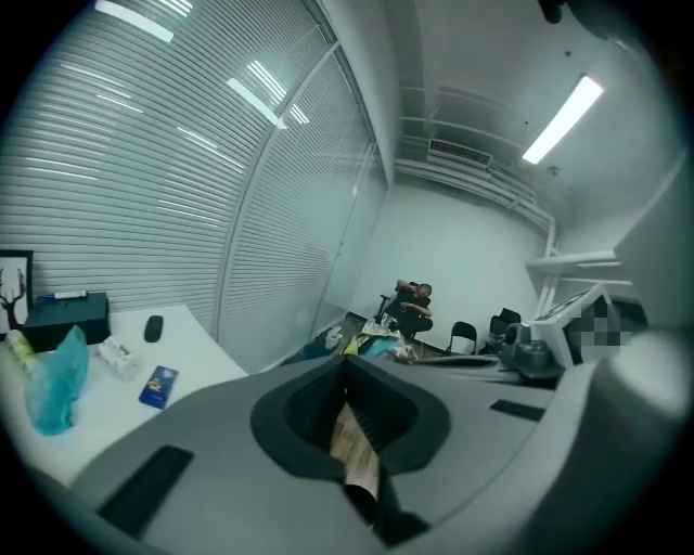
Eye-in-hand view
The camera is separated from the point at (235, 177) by 1.7 feet.
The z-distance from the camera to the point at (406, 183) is 8.2 feet.
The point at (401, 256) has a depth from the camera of 8.4 feet.
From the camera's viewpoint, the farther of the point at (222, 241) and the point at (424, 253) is the point at (424, 253).
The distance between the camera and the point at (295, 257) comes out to 3.5 feet.
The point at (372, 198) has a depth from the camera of 6.6 feet.
